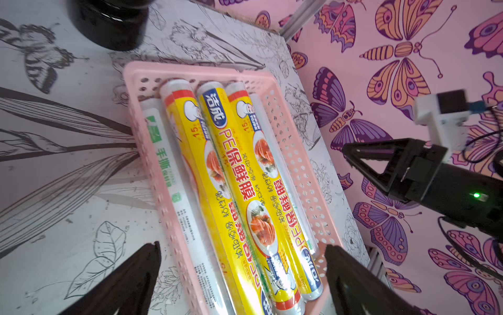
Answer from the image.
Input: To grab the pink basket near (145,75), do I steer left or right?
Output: left
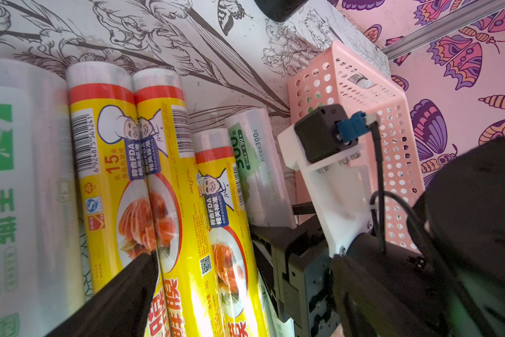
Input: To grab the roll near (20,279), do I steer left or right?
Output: left
